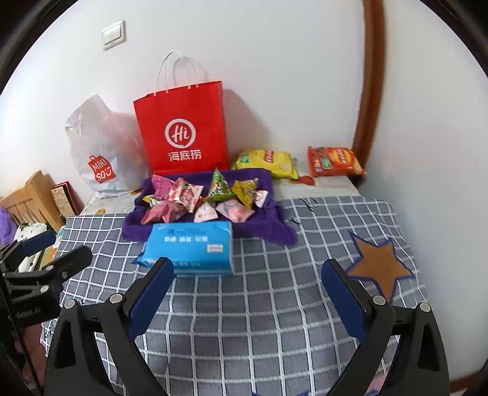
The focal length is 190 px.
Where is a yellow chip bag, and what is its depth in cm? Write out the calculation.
Pixel: (278, 162)
Endpoints: (236, 160), (293, 166)
Size in the image = √((293 − 236)² + (166 − 160)²) = 57 px
Real size ≈ 16.8 cm
Distance = focal length × real size / size in the image = 190 × 16.8 / 57 = 56.0 cm
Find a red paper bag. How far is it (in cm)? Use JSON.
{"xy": [182, 125], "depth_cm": 42.7}
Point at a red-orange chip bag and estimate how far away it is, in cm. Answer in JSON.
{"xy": [326, 161], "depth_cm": 54.6}
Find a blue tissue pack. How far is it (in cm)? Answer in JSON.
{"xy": [197, 248], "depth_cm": 29.3}
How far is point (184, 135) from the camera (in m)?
0.446
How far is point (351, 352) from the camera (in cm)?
18.8
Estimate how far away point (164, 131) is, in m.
0.433
